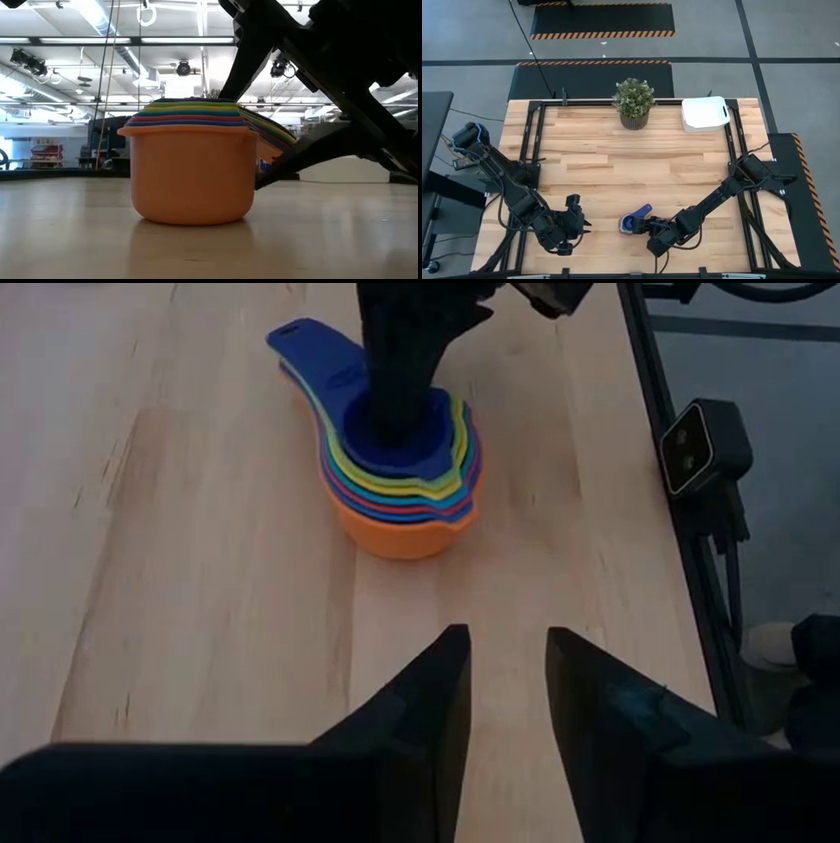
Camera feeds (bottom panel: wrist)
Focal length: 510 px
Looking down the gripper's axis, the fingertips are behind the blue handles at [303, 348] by 0.19 m.
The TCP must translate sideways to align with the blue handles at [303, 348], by 0.10 m left.
